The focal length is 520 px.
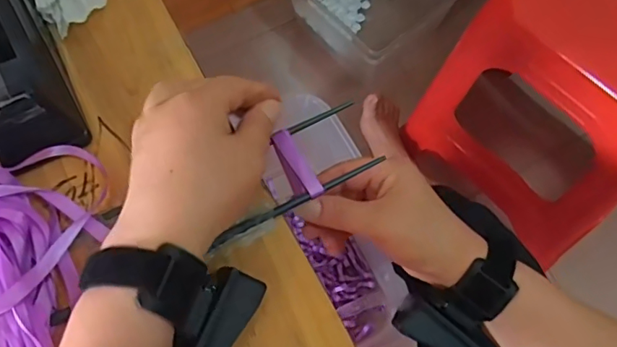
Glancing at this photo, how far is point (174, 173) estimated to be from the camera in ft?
0.89

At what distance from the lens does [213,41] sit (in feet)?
4.04

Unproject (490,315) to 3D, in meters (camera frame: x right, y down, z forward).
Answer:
(0.127, 0.100, 0.360)

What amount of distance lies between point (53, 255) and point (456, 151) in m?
0.81

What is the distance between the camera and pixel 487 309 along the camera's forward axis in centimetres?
35.9

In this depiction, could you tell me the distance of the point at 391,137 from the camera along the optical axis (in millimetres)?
1065

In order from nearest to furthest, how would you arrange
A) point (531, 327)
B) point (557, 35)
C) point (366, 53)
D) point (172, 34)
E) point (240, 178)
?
point (240, 178) → point (531, 327) → point (172, 34) → point (557, 35) → point (366, 53)

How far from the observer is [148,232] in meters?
0.26

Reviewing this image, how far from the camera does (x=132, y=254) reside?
25.7 cm

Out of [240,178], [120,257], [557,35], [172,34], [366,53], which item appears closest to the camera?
[120,257]

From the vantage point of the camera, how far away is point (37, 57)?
351mm

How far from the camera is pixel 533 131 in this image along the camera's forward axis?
1191 mm

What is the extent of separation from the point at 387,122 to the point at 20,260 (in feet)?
2.80

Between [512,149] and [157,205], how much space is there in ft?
3.72

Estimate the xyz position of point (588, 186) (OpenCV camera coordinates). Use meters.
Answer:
(0.446, 0.021, 0.830)

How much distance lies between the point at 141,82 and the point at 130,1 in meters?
0.08

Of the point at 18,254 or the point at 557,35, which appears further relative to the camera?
the point at 557,35

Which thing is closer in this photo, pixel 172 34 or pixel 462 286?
pixel 462 286

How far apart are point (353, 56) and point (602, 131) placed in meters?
0.56

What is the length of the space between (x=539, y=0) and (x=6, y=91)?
666 millimetres

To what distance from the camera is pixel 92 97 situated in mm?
373

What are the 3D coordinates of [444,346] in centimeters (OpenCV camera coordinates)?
(9.9, 12.7, 37.3)

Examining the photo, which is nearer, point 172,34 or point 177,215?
point 177,215
